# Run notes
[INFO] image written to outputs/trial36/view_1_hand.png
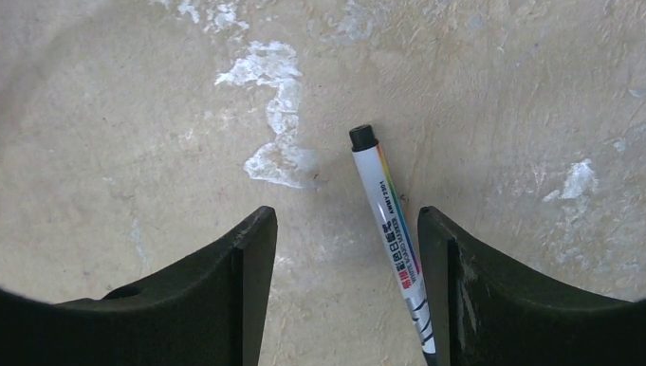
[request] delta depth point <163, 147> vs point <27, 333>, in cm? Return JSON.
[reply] {"result_cm": 13.6}
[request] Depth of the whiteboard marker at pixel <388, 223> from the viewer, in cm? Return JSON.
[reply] {"result_cm": 16.0}
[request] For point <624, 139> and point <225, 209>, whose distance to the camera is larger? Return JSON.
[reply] {"result": "point <225, 209>"}
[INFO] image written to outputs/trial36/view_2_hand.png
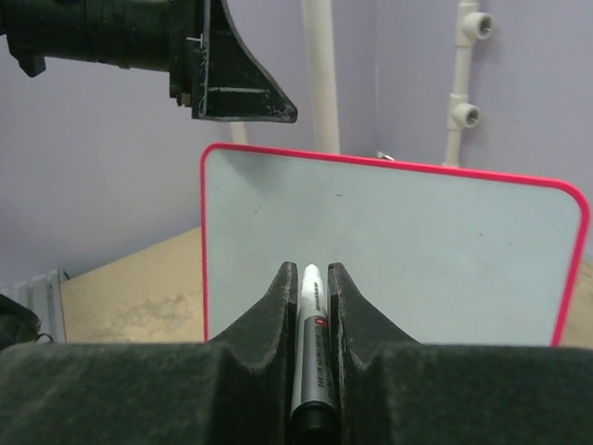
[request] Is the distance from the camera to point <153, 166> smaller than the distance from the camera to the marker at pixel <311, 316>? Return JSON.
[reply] {"result": false}
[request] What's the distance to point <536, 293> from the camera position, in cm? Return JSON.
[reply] {"result_cm": 28.2}
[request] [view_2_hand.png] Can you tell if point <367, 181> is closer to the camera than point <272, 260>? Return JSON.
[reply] {"result": true}
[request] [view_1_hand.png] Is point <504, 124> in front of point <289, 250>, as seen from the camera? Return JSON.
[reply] {"result": true}
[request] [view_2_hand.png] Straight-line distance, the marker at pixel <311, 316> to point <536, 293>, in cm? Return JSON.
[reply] {"result_cm": 23.9}
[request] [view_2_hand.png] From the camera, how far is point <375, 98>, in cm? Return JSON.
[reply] {"result_cm": 94.1}
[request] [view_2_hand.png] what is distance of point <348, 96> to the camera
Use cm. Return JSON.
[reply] {"result_cm": 90.3}
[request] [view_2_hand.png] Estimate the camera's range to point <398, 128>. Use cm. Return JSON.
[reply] {"result_cm": 90.7}
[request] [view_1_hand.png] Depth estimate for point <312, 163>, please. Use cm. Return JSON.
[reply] {"result_cm": 16.5}
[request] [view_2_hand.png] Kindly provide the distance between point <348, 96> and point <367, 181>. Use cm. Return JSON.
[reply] {"result_cm": 62.3}
